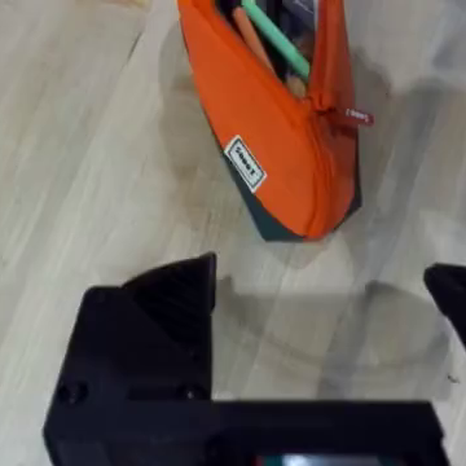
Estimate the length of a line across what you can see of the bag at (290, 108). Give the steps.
Real size ~ 9.7 cm
Endpoints: (212, 128), (353, 93)
Size in pixels = sqrt((353 - 212)**2 + (128 - 93)**2) = 145 px
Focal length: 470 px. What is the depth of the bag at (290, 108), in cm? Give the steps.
Distance from the camera = focal length * real size / size in pixels = 470 * 9.7 / 145 = 31.4 cm
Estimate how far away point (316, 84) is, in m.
0.278
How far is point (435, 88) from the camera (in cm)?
36.6
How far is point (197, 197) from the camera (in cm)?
36.7
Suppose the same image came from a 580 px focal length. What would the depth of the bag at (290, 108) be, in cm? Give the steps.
Distance from the camera = focal length * real size / size in pixels = 580 * 9.7 / 145 = 38.8 cm
